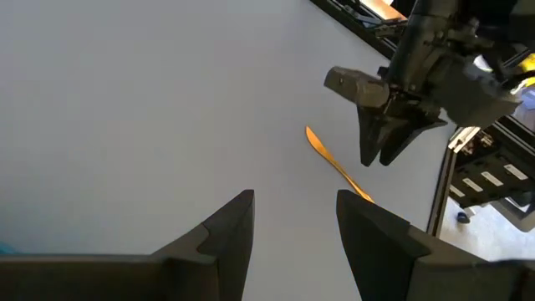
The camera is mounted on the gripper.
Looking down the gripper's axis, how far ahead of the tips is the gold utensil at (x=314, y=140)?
26.1 cm
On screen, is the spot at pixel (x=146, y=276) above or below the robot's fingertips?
Below
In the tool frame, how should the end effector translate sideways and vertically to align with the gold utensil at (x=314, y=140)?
Right by 5.1 cm; down by 5.6 cm
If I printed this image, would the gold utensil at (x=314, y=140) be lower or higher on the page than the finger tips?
Higher
